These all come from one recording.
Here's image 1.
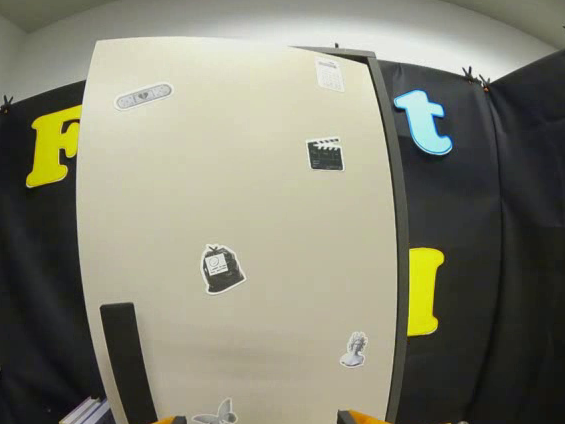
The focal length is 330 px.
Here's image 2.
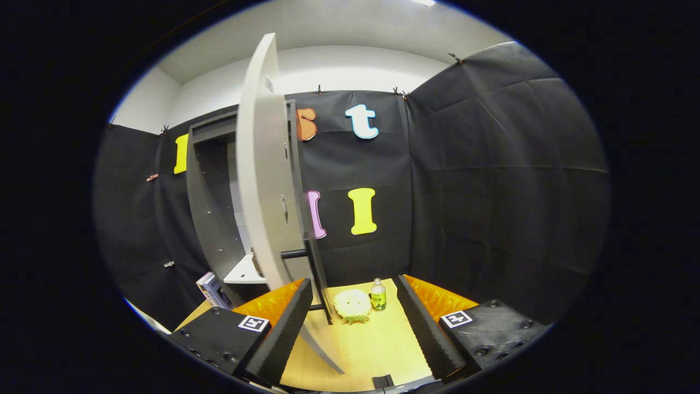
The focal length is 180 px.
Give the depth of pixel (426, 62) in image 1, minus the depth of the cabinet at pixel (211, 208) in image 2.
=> 48.7 cm
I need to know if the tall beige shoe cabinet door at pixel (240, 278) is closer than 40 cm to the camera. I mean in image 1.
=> Yep
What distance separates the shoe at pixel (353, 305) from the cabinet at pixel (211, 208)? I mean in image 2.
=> 76.1 cm
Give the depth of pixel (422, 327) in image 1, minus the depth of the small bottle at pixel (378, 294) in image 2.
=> 17.3 cm
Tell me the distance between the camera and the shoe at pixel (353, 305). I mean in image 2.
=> 69.2 cm
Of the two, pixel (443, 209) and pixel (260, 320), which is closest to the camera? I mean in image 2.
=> Pixel (260, 320)
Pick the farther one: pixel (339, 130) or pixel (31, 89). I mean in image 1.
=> Pixel (31, 89)
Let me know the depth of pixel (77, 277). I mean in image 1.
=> 84.1 cm
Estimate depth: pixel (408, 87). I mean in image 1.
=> 97.8 cm
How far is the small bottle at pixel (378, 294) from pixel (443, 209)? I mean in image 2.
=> 58.3 cm
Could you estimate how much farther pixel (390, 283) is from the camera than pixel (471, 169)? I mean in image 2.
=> 26.3 cm
